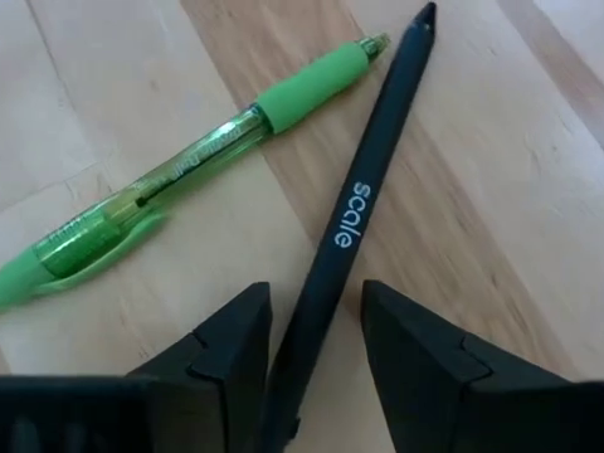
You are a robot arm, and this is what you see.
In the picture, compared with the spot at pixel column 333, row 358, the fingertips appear higher.
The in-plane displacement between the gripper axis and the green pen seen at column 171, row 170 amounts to 4 centimetres left and 3 centimetres up.
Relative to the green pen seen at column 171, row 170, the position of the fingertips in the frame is lower.
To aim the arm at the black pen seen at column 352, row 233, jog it 1 centimetre right and 2 centimetres up.
